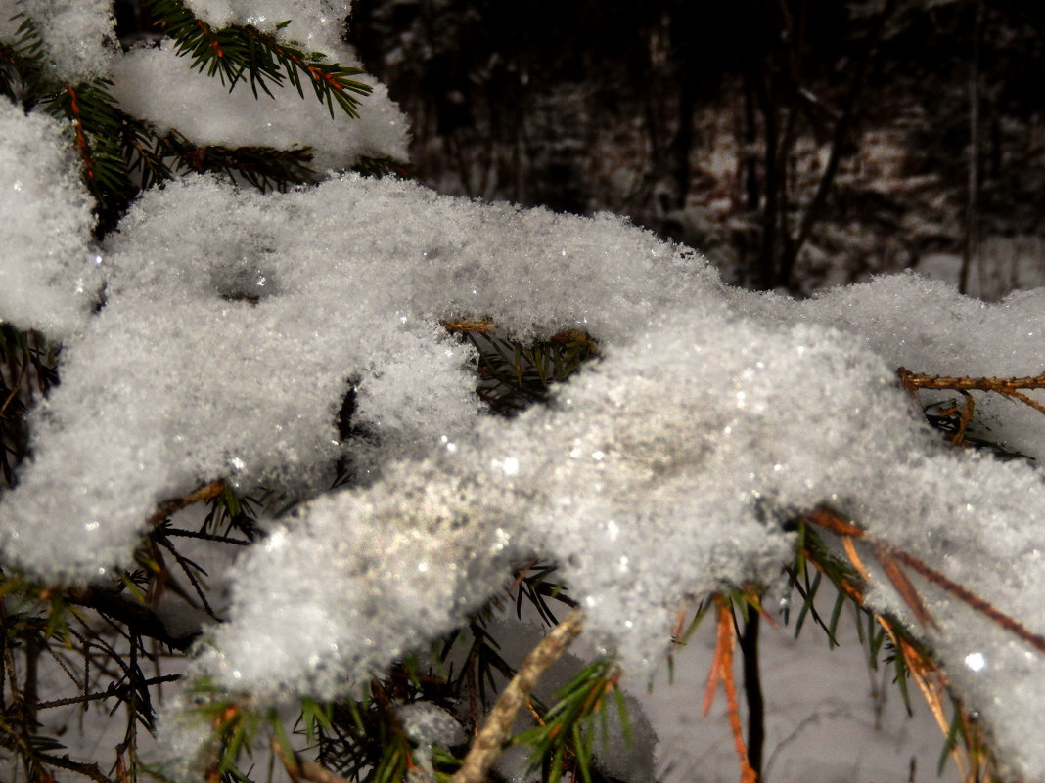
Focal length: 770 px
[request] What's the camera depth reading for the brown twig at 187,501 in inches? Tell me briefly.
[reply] Somewhere near 7.9 inches.
